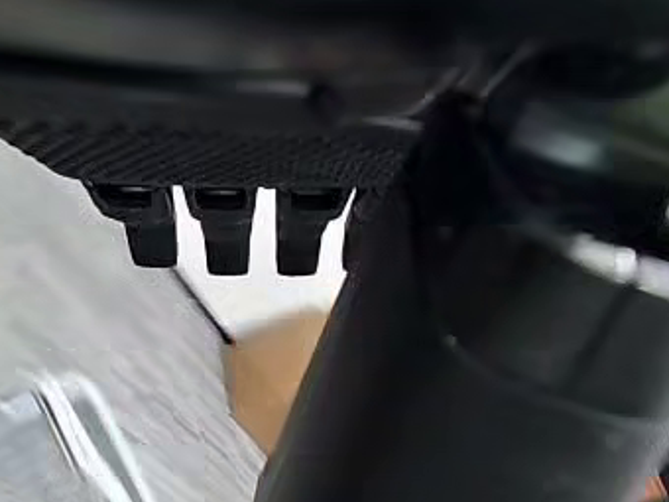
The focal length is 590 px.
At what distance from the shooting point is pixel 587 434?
7.3 cm

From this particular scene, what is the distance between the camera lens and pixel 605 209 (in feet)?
0.224

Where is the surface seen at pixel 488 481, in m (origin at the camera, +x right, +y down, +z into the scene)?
(0.020, 0.030, 0.077)

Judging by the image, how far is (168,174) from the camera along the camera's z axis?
0.091 m

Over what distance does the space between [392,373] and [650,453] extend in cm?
3.7

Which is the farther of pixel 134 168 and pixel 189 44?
pixel 134 168

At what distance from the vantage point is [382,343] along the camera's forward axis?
78 millimetres

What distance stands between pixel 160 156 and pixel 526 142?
1.85 inches

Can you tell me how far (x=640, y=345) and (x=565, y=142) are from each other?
23 mm

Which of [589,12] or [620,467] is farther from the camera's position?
[620,467]

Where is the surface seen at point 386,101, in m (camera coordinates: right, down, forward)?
(0.005, -0.016, 0.068)

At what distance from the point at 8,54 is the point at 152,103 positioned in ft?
0.048

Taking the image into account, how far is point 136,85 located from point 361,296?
3.8cm

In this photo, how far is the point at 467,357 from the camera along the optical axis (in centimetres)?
7.3

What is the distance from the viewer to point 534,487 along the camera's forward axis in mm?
77

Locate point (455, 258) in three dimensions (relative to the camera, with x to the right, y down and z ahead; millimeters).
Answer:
(14, 1, 72)

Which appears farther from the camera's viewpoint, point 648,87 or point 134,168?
point 134,168

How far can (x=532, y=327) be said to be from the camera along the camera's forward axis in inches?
2.74

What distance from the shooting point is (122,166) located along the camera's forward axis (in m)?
0.089

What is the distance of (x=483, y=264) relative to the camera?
0.071m
